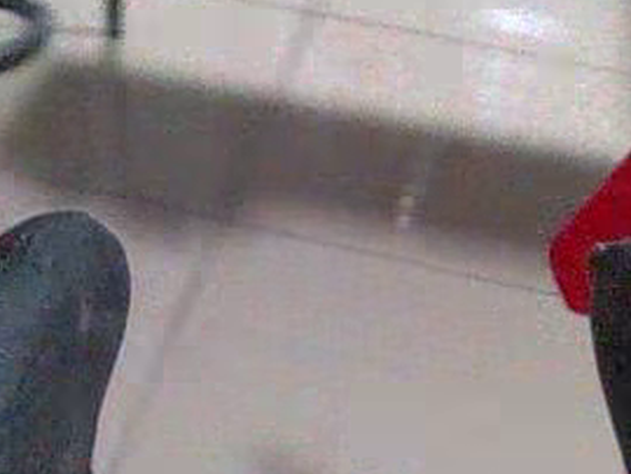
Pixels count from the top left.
the spot at (8, 437) distance from lens (centimetres) ... 6.6
farther item, the spot at (613, 187) vs the spot at (66, 430) ... spot at (613, 187)
3D dist the spot at (8, 437) to the spot at (613, 187) (centimetres) ... 39.3
the spot at (64, 468) camera distance (centimetres) ... 7.9
real distance the spot at (66, 430) to the spot at (64, 468) (centimetres) ... 0.3
